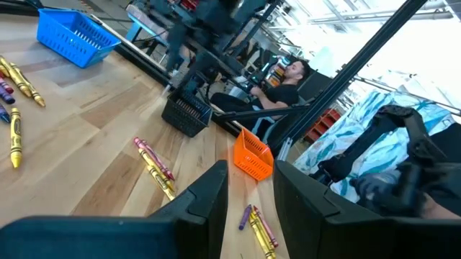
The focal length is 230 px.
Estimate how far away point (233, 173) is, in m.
0.567
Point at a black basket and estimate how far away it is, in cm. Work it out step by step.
Position in the image: (186, 114)
Endpoints: (168, 100), (206, 126)
Apparent size = sqrt((206 - 168)^2 + (126 - 100)^2) = 46 px
Actual size ≈ 10.4 cm
Distance = focal length * actual size / apparent size = 230 * 10.4 / 46 = 52.0 cm
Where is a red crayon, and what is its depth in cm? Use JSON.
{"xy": [256, 211], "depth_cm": 48.3}
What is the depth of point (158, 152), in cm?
42.7
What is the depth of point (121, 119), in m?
0.428
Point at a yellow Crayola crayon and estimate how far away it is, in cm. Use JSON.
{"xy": [37, 97], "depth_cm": 32.1}
